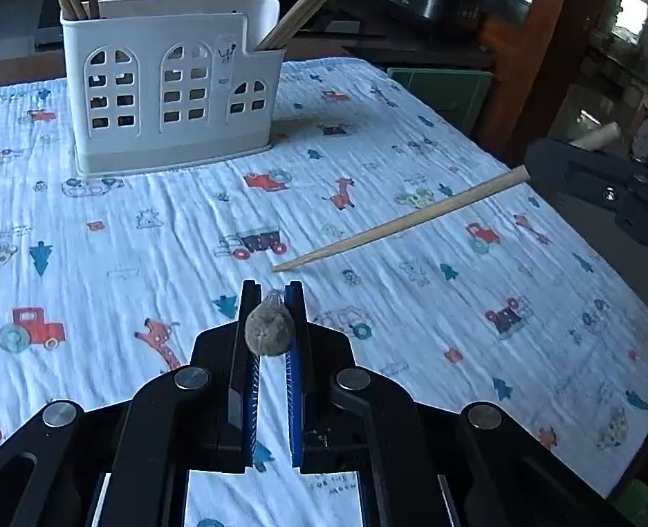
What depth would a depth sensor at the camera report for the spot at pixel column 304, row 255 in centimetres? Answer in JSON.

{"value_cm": 32.6}

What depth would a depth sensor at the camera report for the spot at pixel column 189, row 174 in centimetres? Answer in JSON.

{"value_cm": 36.4}

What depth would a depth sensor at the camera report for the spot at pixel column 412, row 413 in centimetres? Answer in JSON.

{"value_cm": 7.6}

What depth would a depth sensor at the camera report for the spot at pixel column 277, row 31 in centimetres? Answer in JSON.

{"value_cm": 31.6}

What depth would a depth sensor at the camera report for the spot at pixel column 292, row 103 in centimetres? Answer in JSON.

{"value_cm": 50.1}

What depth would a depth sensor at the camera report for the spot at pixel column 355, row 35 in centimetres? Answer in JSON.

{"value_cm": 84.3}

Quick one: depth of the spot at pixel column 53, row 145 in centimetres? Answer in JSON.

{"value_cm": 34.4}

